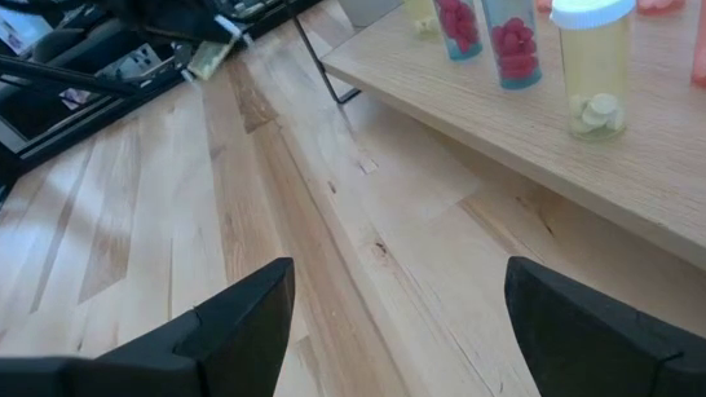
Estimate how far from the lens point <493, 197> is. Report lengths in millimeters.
I'd say 248 millimeters.
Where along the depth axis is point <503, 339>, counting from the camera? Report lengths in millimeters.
Maybe 186 millimeters.
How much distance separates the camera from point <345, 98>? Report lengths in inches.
16.1 inches.
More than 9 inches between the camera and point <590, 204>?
No
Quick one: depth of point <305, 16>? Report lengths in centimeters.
65.8 centimeters, roughly.
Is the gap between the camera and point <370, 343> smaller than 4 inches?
No
